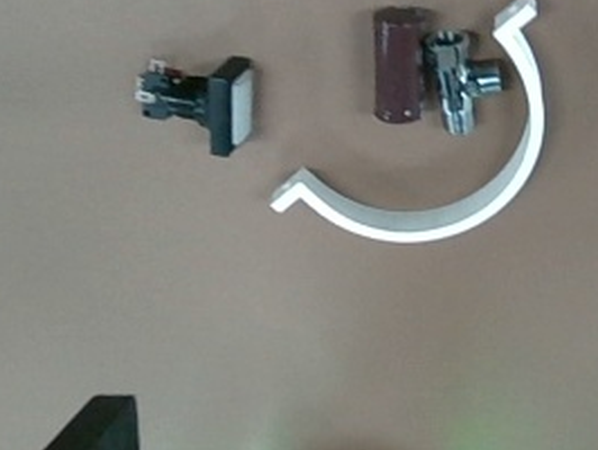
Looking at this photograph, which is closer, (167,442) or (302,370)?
(302,370)

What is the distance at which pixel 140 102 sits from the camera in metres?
0.53

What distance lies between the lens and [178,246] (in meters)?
0.59

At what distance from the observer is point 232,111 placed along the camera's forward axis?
499 mm

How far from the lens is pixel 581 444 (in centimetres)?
63.3

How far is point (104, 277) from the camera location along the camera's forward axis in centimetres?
61.6

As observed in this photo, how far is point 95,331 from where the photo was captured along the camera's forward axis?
2.109 feet

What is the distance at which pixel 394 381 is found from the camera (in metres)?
0.63

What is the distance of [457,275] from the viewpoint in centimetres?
57.0

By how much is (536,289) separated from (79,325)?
31.2cm

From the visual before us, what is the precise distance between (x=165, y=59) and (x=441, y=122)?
0.17 m

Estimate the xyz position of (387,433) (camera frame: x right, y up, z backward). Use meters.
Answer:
(0.067, -0.150, -0.653)

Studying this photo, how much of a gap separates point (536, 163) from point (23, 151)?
31.6 centimetres

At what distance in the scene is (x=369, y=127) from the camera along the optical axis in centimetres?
52.3

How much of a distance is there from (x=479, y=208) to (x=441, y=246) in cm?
5.0

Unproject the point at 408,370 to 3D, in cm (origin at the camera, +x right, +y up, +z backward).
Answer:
(7.8, -10.0, -61.9)

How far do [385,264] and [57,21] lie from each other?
9.75 inches

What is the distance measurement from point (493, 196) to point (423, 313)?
0.11 meters

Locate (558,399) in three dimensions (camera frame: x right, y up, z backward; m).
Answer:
(0.184, -0.124, -0.613)
